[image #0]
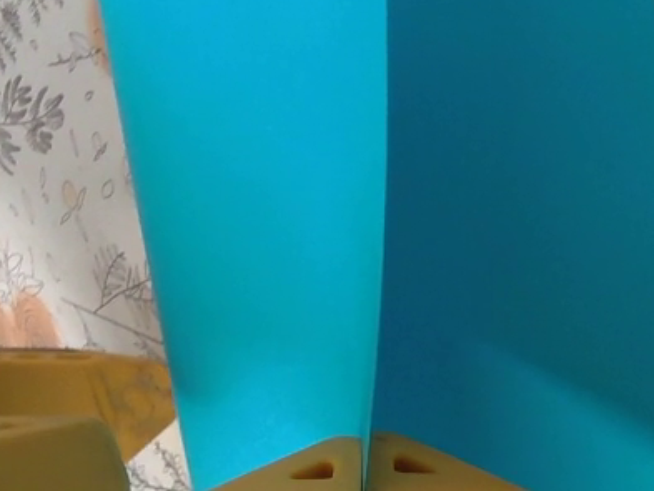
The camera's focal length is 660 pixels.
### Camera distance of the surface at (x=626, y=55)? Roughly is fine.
86 millimeters

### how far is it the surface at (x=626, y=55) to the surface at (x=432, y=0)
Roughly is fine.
31 millimeters

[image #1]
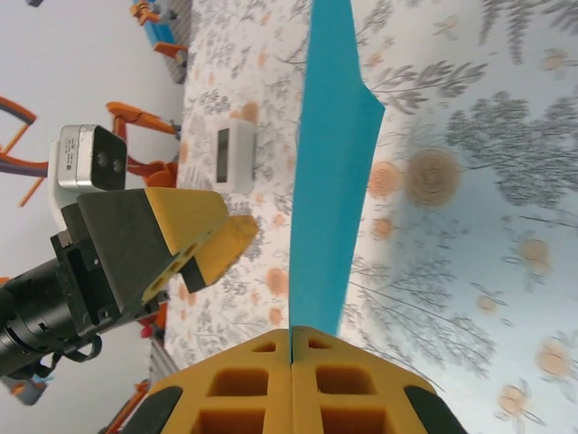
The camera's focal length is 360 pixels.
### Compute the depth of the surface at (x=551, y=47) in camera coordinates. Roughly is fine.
192 millimeters

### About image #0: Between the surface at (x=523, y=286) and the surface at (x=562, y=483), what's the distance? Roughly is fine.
33 millimeters

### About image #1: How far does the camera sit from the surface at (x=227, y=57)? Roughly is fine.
492 millimeters

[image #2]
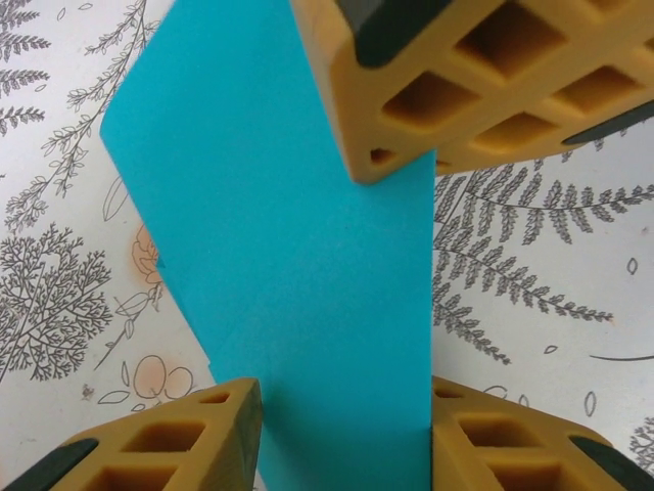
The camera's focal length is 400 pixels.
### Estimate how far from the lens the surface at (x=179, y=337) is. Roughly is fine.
125 millimeters

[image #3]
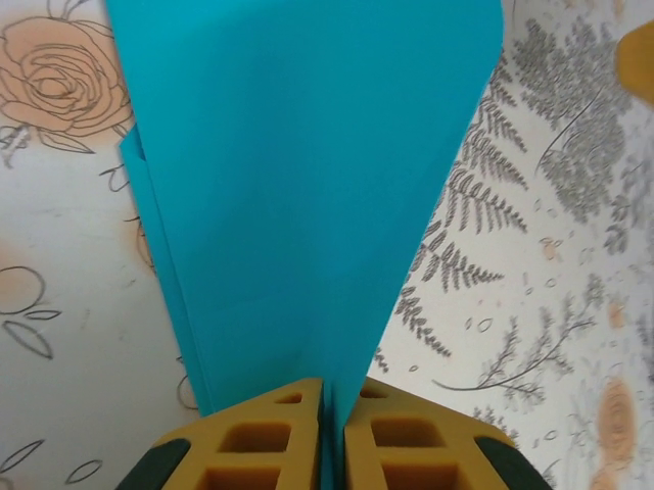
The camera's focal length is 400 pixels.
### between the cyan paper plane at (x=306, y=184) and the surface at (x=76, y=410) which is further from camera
the cyan paper plane at (x=306, y=184)

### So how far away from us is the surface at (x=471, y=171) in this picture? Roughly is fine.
156 millimeters

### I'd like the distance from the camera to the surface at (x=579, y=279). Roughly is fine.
192 millimeters

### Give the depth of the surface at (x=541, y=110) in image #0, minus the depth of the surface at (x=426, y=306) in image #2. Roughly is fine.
21 millimeters

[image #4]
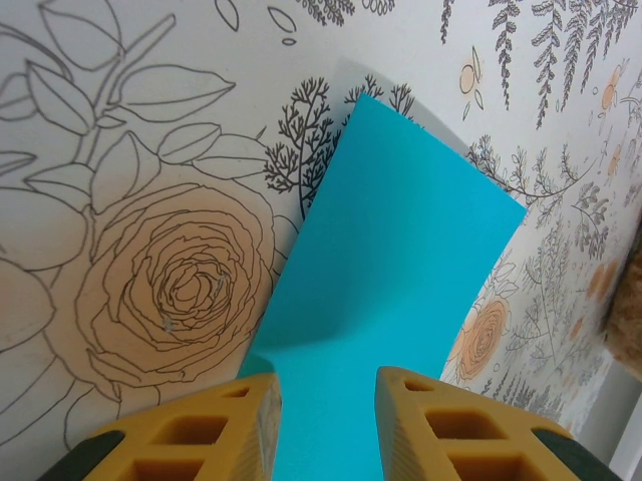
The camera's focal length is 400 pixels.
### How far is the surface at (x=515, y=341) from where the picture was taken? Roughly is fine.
207 millimeters

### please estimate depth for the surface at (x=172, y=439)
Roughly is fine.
70 millimeters

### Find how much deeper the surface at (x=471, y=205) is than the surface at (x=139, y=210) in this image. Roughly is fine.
59 millimeters

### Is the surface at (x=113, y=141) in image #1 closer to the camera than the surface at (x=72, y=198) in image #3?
no

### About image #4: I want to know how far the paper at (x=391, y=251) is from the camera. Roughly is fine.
103 millimeters

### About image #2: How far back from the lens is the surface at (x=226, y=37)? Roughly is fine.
110 millimeters

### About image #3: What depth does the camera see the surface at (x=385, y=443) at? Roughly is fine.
73 millimeters

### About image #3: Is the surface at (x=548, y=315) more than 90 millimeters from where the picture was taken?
yes

